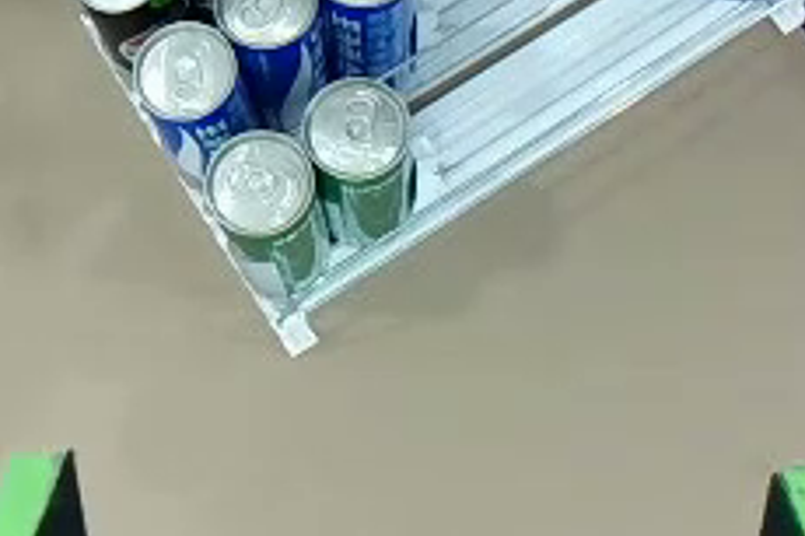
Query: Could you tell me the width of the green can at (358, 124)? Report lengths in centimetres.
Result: I'd put it at 4.5 cm.
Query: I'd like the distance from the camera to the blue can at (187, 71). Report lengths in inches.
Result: The blue can at (187, 71) sits about 23.9 in away.
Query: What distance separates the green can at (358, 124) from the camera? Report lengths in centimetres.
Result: Somewhere near 59.8 cm.
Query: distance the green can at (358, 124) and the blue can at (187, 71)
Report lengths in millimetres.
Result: I get 88 mm.
